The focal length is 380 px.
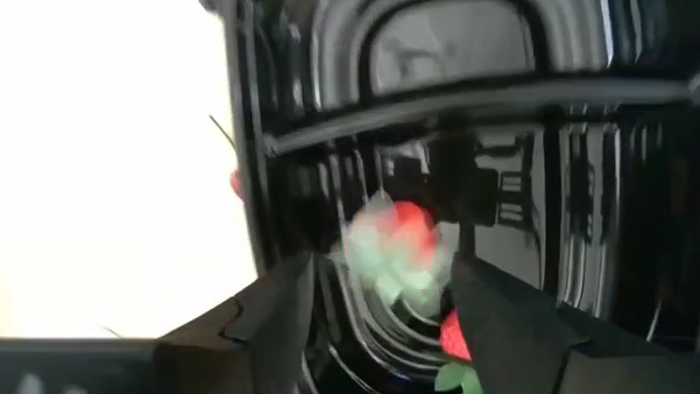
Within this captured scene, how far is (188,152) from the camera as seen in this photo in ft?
0.606

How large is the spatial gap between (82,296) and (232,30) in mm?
182

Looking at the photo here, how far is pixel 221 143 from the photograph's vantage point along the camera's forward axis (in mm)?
180

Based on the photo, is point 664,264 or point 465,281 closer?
point 465,281

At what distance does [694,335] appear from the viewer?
12.1 cm

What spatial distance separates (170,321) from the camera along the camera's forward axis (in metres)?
0.202

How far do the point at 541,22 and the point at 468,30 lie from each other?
27 mm

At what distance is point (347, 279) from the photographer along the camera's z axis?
6.36 inches

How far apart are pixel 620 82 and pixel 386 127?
2.83 inches

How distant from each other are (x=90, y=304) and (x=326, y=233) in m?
0.153

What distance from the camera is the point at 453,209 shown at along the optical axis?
0.528 feet

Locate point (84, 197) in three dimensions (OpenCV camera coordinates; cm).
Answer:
(-14.2, 0.0, 20.1)

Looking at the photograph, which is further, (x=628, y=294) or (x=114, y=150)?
(x=114, y=150)

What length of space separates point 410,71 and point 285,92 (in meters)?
0.053

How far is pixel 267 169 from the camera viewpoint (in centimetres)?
13.5

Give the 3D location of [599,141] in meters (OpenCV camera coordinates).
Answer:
(0.095, -0.021, 0.143)

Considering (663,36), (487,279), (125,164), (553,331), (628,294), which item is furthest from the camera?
(125,164)

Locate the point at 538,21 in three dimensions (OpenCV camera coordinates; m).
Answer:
(0.072, -0.067, 0.145)

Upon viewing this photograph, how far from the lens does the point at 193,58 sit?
17.7 cm

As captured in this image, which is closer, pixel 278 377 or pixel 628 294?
pixel 278 377

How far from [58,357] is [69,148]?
207mm

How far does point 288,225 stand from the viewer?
0.143m

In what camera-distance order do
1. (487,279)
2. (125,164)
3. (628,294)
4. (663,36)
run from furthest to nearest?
(125,164)
(628,294)
(663,36)
(487,279)
